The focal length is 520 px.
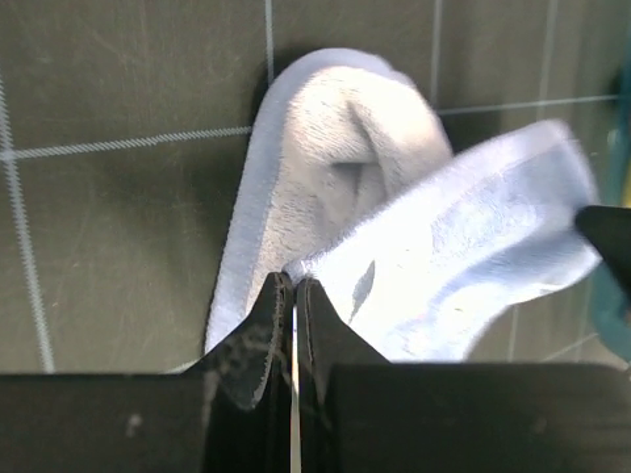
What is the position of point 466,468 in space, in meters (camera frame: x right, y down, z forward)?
(0.009, 0.014, 0.031)

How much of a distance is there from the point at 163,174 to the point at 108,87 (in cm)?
4.0

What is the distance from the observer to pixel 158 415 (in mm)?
32

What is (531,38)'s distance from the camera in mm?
326

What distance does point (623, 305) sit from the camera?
1.457 ft

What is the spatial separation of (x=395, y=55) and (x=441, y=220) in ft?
0.340

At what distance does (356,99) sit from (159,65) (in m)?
0.082

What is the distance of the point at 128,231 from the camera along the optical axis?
213mm

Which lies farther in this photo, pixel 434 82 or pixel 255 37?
pixel 434 82

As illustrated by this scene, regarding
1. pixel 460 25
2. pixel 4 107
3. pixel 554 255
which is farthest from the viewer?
pixel 460 25

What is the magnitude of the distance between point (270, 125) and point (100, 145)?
69mm

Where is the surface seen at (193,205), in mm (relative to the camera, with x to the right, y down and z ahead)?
(-54, -14, 226)

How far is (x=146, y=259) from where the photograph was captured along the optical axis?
221mm

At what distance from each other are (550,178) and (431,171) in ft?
0.265

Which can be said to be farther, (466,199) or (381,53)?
(381,53)

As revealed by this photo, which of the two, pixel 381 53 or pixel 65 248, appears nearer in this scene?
pixel 65 248

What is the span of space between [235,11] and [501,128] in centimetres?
19.4

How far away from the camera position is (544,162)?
26.3 cm

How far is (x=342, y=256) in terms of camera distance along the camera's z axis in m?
0.158

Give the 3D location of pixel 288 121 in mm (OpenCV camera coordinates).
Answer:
(-11, -48, 216)

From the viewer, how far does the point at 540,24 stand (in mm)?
327

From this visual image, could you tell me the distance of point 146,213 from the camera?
21.5cm

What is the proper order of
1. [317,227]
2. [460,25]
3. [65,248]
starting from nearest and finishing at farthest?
[65,248]
[317,227]
[460,25]
